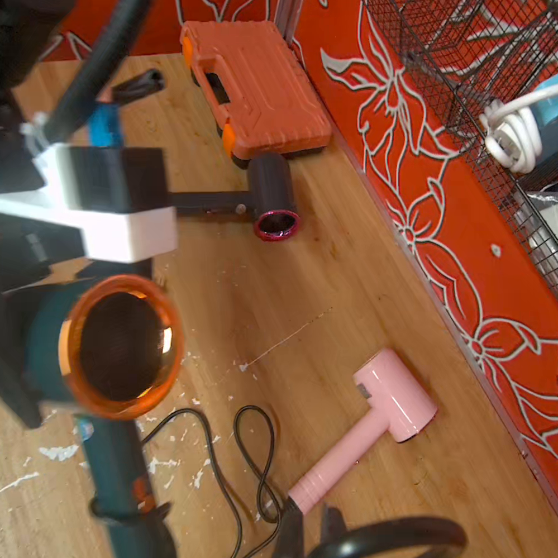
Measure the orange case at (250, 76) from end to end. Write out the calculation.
Real size ≈ 27.1 cm
Opposite edges: (227, 22), (285, 153)
Size in the image = sqrt((285 - 227)^2 + (153 - 22)^2) = 143 px
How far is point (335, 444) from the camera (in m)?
0.508
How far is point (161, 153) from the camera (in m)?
0.182
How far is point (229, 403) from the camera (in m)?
0.509
